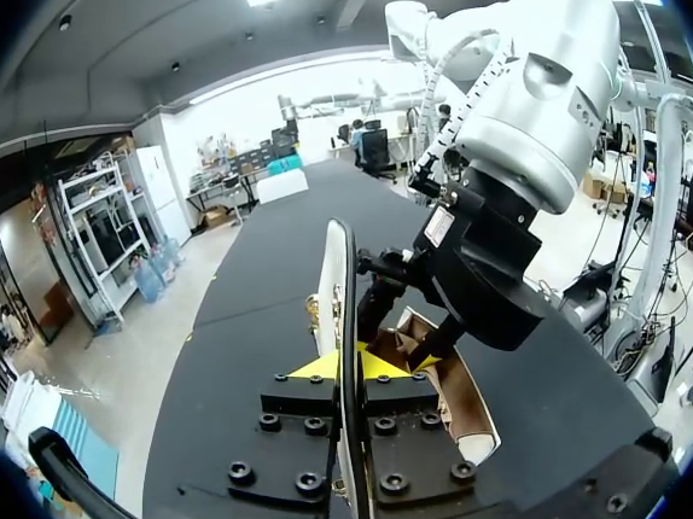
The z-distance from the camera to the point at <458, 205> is 15.8 centimeters.
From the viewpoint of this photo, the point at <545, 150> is 10.8 centimeters away.
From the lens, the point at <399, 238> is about 66.2 centimeters away.
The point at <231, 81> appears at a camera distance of 378.0 centimeters.
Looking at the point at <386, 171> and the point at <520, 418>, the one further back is the point at <386, 171>.
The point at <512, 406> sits 22.2 centimeters from the camera.
